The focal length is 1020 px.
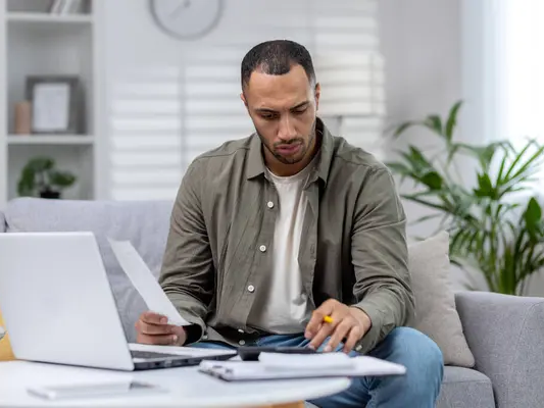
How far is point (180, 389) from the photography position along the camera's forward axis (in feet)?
4.35

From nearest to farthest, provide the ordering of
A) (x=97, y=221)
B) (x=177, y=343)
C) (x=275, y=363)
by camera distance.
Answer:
(x=275, y=363) → (x=177, y=343) → (x=97, y=221)

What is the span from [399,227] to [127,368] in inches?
29.3

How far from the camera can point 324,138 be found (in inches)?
84.4

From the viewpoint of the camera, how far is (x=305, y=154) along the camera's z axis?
2109mm

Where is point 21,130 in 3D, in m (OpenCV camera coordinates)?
(-0.99, -0.29, 4.04)

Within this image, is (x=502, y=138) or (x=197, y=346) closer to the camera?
(x=197, y=346)

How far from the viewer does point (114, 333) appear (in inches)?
56.8

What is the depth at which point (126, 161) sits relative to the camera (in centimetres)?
430

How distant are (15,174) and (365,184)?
7.83ft

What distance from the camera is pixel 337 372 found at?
1.39m

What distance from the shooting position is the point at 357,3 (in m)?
4.55

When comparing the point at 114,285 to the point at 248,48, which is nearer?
the point at 114,285

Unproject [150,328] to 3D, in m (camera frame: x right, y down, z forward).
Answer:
(-0.21, 0.22, 1.76)

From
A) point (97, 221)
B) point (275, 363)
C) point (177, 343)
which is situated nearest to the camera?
point (275, 363)

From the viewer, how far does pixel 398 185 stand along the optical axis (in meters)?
4.45

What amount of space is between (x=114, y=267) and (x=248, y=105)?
2.65 feet

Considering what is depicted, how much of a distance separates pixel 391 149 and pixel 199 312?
8.43 feet

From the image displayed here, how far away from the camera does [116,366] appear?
4.93 feet

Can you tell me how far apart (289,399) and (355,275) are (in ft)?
2.59

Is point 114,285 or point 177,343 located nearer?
point 177,343

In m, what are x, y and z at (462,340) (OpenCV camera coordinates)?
(0.46, 0.33, 2.46)

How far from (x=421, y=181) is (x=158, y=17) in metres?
1.53
